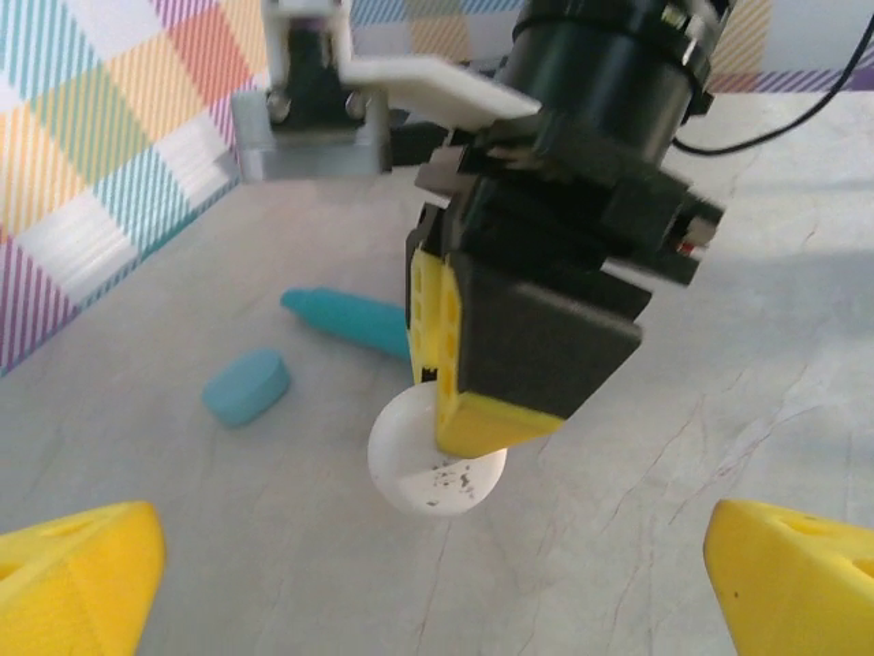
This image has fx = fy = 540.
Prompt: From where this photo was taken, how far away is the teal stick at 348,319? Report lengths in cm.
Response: 38.1 cm

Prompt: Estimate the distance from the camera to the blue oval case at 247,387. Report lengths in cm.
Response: 36.1 cm

